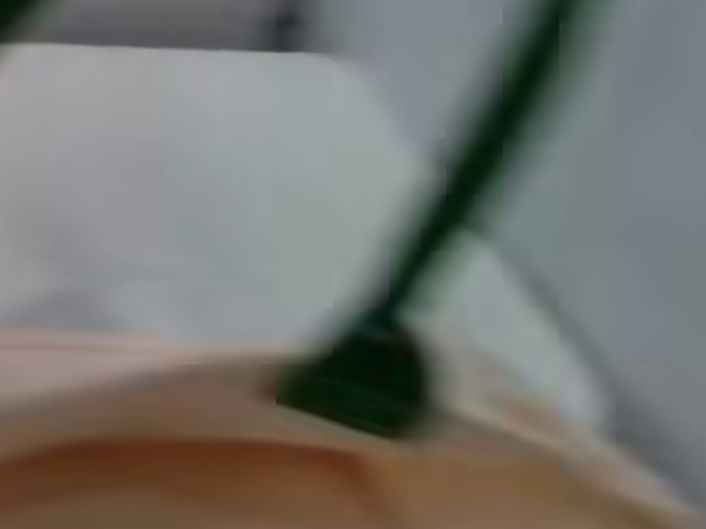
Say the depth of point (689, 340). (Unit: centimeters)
44.3
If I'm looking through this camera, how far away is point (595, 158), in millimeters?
483
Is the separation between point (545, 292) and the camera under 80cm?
Yes
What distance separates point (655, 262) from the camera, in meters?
0.458
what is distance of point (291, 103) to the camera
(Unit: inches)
23.7
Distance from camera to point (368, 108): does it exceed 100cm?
No
